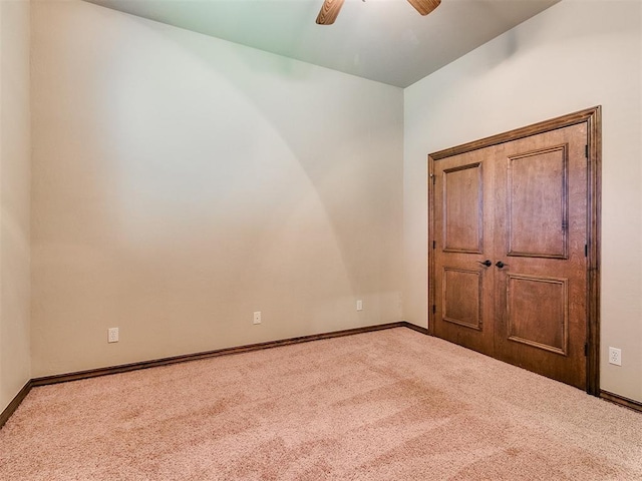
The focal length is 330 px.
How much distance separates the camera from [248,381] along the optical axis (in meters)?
2.62

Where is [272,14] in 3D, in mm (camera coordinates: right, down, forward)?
(-405, -1883, 2781)

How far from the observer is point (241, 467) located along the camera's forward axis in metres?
1.62

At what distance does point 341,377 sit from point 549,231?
2.05m

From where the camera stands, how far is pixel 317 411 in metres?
2.15

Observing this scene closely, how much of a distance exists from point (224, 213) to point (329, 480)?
2.36 meters

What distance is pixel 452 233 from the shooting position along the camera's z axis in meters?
3.58

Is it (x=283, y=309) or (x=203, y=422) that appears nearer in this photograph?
(x=203, y=422)

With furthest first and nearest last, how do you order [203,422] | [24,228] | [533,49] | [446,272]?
[446,272] → [533,49] → [24,228] → [203,422]

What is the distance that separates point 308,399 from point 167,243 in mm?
1793

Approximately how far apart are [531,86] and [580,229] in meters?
1.28

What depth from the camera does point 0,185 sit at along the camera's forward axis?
2.03 meters

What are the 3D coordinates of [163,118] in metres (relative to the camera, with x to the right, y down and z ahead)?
(-1.39, -1.07, 2.94)

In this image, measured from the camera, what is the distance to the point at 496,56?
3.14 m

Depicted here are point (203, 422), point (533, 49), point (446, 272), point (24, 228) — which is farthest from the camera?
point (446, 272)

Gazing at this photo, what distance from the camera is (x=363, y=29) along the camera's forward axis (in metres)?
2.98

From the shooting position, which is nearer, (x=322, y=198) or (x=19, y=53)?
(x=19, y=53)

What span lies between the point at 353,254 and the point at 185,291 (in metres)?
1.87

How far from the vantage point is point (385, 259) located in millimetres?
4133

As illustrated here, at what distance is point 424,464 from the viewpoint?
1.63 metres

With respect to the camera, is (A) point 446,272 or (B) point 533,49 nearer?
(B) point 533,49

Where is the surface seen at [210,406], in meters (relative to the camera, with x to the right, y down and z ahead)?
(-0.74, 1.11, 2.22)

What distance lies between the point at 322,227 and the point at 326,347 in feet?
4.16
